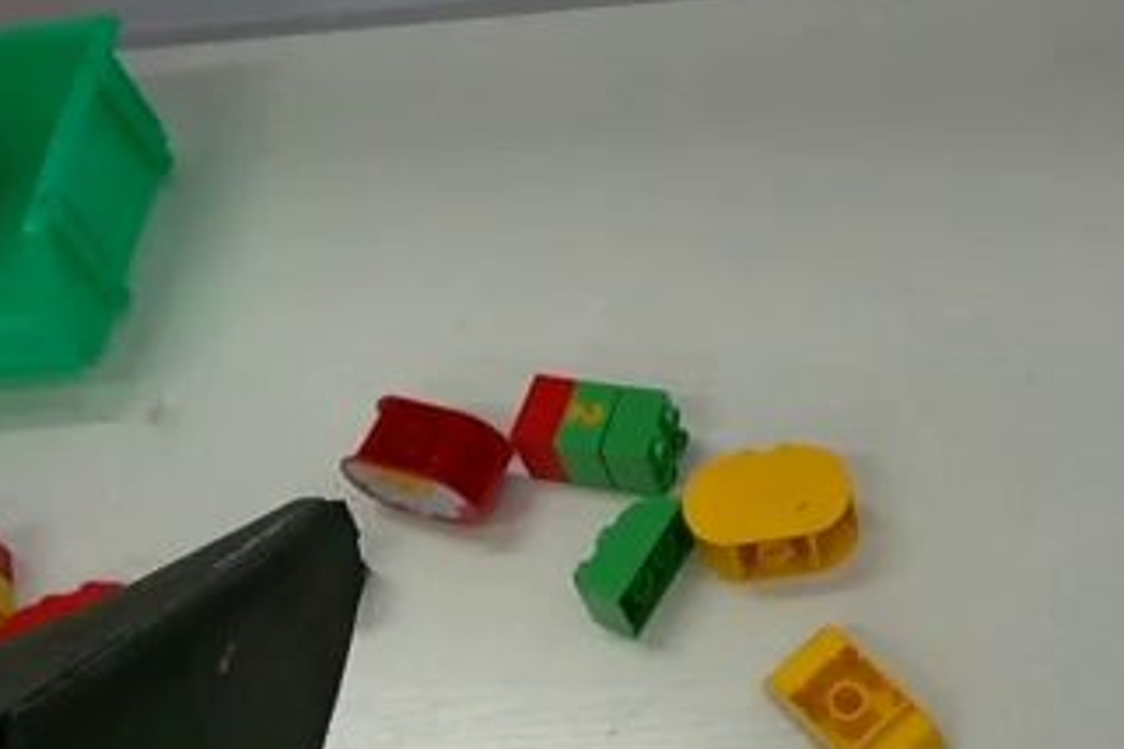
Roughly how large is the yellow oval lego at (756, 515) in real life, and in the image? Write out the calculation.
Physical span ≈ 6.0 cm
Endpoints: (690, 527), (852, 500)
Apparent span = √((852 - 690)² + (527 - 500)²) = 164 px
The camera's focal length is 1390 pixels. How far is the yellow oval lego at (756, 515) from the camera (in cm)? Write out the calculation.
Distance from the camera = focal length × physical span / apparent span = 1390 × 6.0 / 164 = 50.9 cm
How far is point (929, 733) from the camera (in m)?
0.460
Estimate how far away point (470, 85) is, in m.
0.725
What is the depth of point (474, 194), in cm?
67.6
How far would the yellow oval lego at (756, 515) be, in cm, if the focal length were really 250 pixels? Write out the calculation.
Distance from the camera = focal length × physical span / apparent span = 250 × 6.0 / 164 = 9.1 cm
